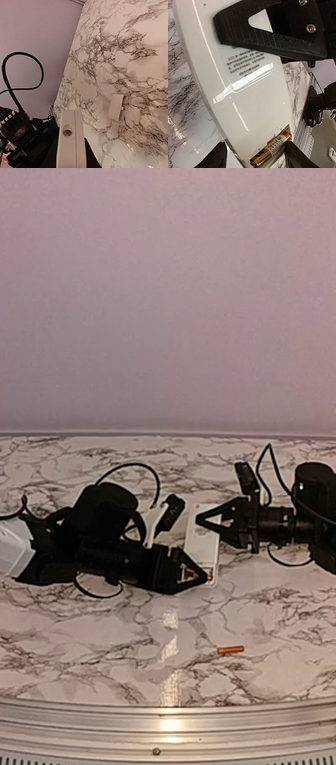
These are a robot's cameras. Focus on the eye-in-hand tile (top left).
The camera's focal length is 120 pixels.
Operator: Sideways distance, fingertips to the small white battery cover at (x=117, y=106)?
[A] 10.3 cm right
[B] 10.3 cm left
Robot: A
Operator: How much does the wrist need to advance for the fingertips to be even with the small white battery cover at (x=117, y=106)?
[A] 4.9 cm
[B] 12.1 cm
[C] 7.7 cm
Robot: B
